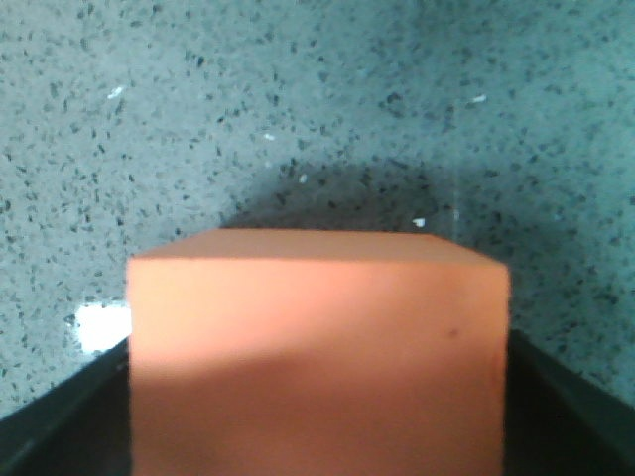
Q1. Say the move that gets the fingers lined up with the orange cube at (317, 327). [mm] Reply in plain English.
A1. Move 2 millimetres to the left and 28 millimetres up.

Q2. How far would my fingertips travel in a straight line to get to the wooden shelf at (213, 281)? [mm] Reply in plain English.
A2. I can't tell, because I don't see any wooden shelf.

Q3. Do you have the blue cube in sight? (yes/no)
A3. No

